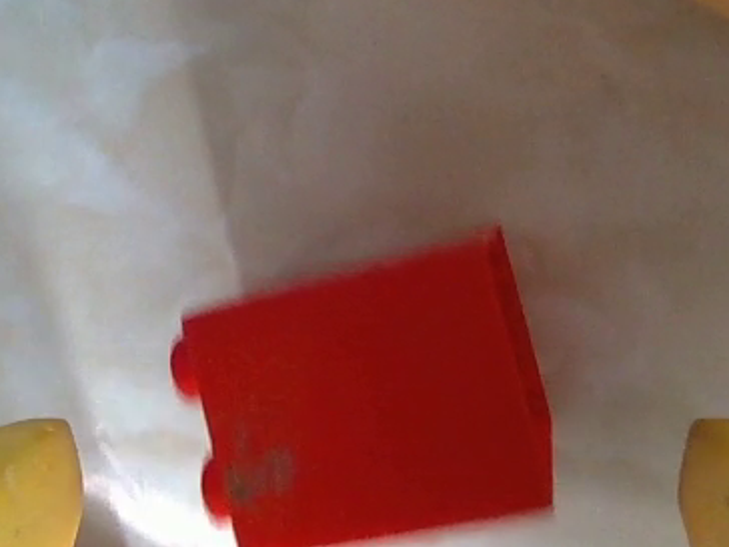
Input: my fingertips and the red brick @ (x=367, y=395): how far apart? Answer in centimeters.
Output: The fingertips are 0.9 centimeters from the red brick @ (x=367, y=395).
